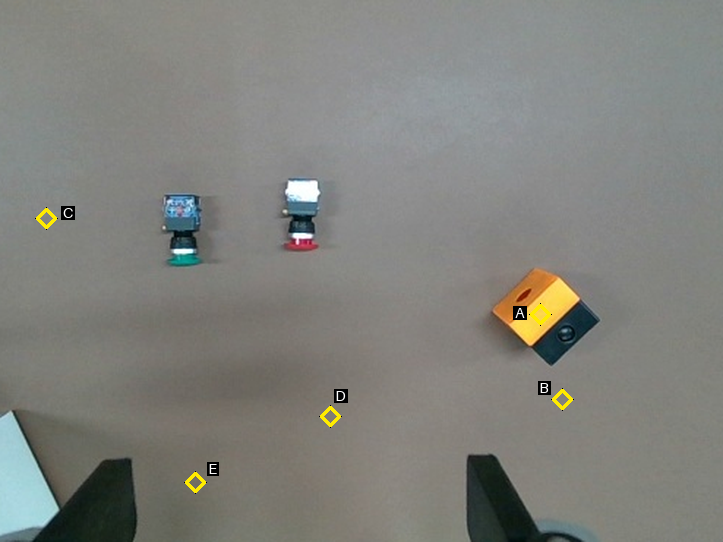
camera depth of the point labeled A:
595 millimeters
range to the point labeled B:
689 millimeters
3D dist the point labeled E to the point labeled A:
457 millimeters
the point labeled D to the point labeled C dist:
407 millimeters
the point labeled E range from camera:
693 millimeters
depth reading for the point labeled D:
686 millimeters
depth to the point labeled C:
641 millimeters
